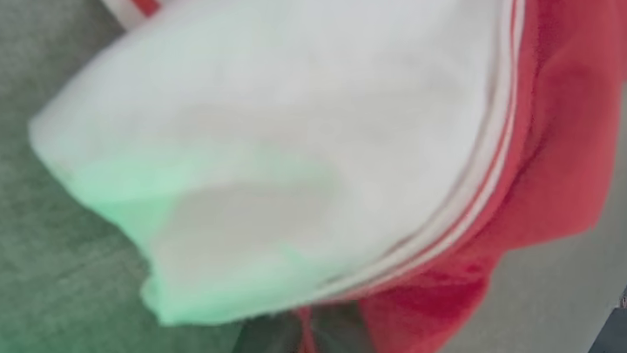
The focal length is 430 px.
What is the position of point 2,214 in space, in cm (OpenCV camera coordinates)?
(-5.2, 0.6, 6.9)

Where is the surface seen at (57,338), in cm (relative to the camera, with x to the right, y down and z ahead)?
(-4.6, 2.9, 7.4)

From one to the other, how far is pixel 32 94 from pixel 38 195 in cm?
1.7

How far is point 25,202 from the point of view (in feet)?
0.231

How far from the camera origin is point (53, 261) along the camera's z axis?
0.073 metres

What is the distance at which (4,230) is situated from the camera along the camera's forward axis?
0.069m

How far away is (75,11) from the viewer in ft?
0.241

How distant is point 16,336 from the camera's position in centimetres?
7.1

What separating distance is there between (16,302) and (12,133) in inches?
1.13

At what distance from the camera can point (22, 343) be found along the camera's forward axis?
7.1 centimetres

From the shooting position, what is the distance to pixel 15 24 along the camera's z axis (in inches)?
2.70

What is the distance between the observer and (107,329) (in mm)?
79

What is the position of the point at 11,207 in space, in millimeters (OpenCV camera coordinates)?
(-51, 5, 69)

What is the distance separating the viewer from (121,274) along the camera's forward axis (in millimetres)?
80
